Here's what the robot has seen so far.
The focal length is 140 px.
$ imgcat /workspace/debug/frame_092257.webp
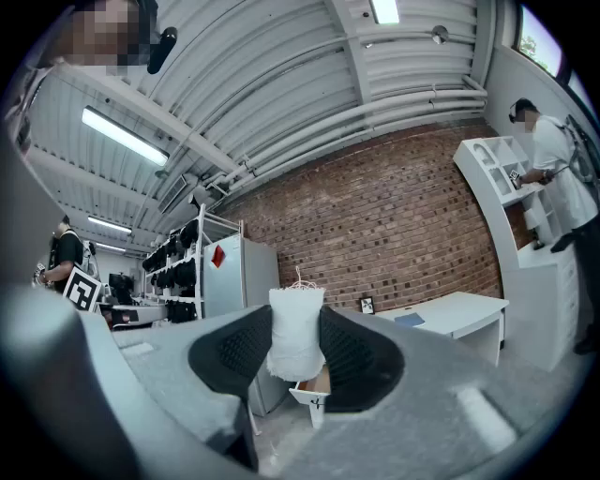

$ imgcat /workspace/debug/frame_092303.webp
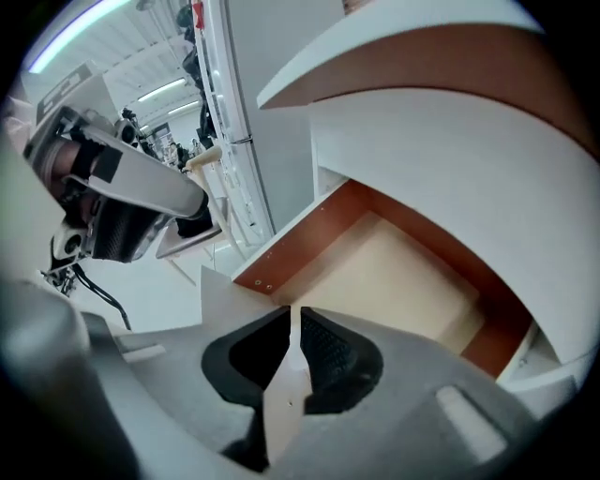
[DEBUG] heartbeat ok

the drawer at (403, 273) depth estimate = 18 cm
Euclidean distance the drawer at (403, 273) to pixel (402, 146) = 19 cm
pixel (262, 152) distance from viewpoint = 47 cm
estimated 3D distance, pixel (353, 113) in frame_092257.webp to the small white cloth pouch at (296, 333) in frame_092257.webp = 172 cm
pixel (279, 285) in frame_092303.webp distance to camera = 27 cm
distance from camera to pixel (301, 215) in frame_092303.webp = 21 cm
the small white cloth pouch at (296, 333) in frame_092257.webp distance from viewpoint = 9 cm
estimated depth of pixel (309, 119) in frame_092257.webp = 146 cm
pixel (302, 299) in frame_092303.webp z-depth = 25 cm
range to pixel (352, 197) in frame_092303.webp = 22 cm
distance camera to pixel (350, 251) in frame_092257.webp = 124 cm
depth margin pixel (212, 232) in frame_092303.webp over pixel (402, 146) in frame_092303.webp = 44 cm
